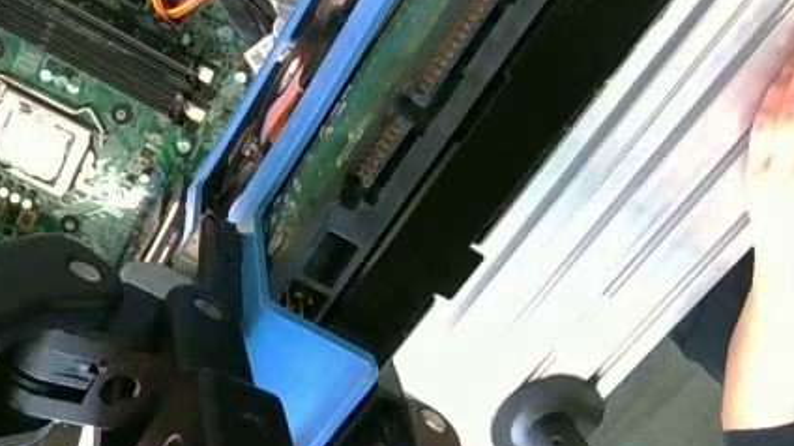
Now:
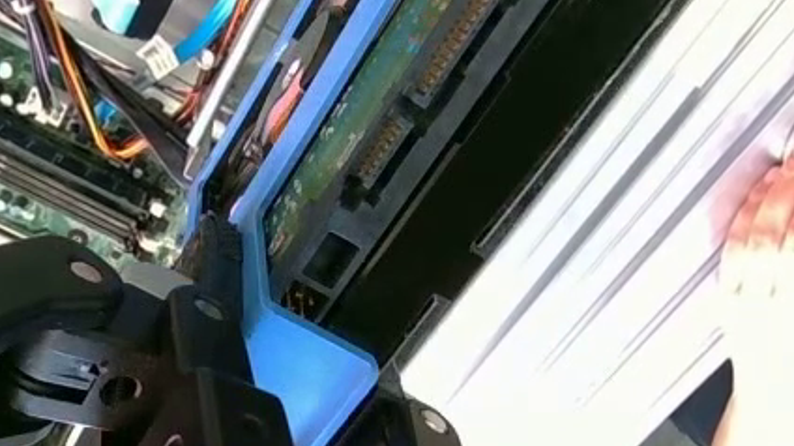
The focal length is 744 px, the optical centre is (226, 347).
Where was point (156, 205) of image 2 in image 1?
[205, 70]
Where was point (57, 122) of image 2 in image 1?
out of view
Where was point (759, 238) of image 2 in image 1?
[791, 108]
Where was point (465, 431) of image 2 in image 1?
[496, 323]
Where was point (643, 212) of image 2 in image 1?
[678, 90]
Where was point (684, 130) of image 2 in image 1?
[722, 1]
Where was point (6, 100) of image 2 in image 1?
out of view
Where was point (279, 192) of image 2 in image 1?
on the gripper
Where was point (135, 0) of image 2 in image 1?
out of view
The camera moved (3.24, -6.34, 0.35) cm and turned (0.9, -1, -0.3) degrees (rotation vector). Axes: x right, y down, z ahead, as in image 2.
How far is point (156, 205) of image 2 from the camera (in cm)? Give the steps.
Match in image 1: (205, 70)
Lens distortion: small
Corrected for the turn = (205, 70) rotated by (-0.9, 1, 0.3) degrees = (219, 83)
Shift in y = 83 - 205 = -122 px
Pixels from centre = 83 - 347 = -264 px
Depth = (focal length * move down - pixels from centre * move ahead) / shift = (744 * (-6.34) - (-264) * 0.35) / (-122) = (-4716.96 - (-92.4)) / (-122) = -4624.56 / (-122) = 37.9 cm
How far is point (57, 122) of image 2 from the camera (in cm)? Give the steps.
Match in image 1: out of view, so can't triangulate
Depth by eye: about 35.8 cm
